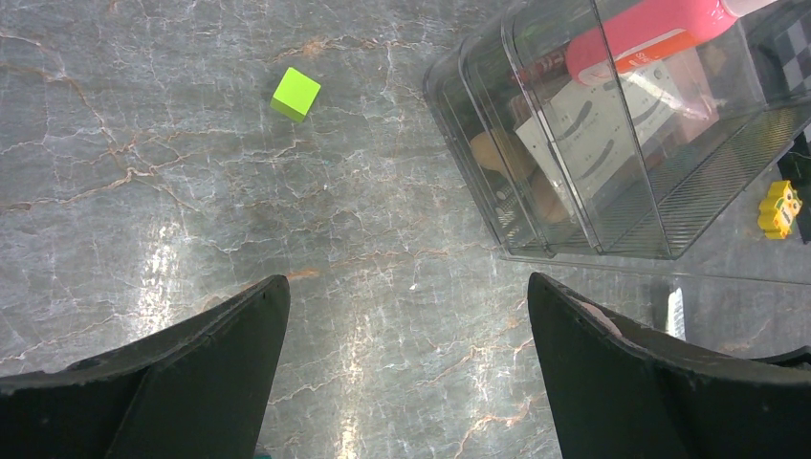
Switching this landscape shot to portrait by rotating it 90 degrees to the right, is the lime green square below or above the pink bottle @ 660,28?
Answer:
above
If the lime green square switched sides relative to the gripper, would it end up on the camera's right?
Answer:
yes
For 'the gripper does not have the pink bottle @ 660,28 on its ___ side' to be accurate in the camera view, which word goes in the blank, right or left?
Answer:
left
